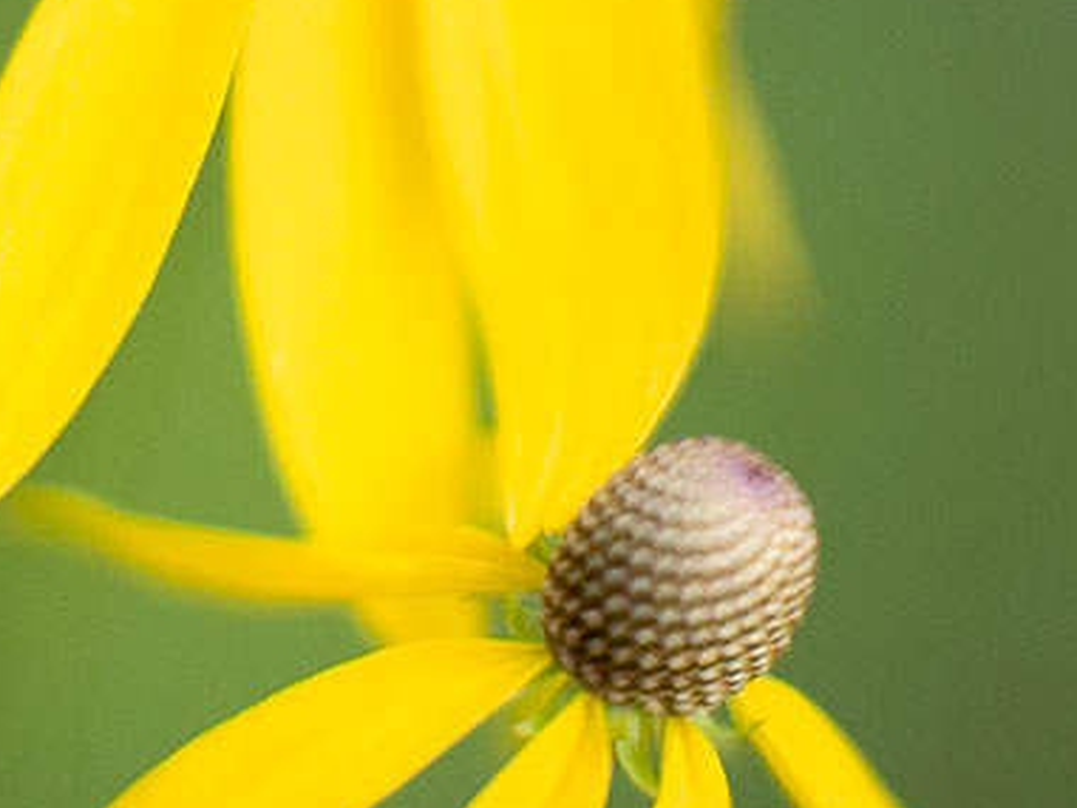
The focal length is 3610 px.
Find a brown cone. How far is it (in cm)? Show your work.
Pixel: (681, 576)
Edge pixels: (582, 681), (783, 472)
Size in the image = sqrt((783 - 582)^2 + (681 - 472)^2) = 290 px
Real size ≈ 1.1 cm
Distance from the camera = focal length * real size / size in the image = 3610 * 1.1 / 290 = 13.7 cm
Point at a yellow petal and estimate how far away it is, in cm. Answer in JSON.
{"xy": [352, 134], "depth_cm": 14.2}
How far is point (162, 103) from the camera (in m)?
0.139
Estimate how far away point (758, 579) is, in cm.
13.1
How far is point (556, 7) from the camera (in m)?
0.147
